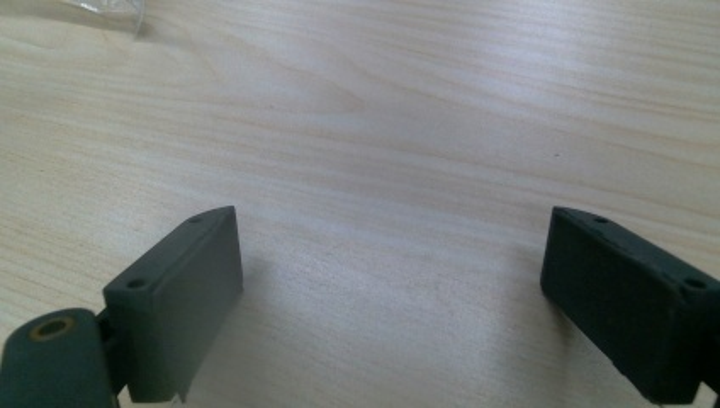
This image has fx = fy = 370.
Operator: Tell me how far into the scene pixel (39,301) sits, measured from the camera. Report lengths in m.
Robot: Approximately 0.100 m.
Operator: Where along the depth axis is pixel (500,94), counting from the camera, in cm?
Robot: The depth is 13.4 cm.
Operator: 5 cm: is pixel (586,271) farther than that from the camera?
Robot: Yes.
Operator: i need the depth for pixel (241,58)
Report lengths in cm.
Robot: 14.3 cm or so.
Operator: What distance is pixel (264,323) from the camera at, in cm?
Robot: That's 9.8 cm.
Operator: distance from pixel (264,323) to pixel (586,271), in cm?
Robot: Looks like 7.7 cm.
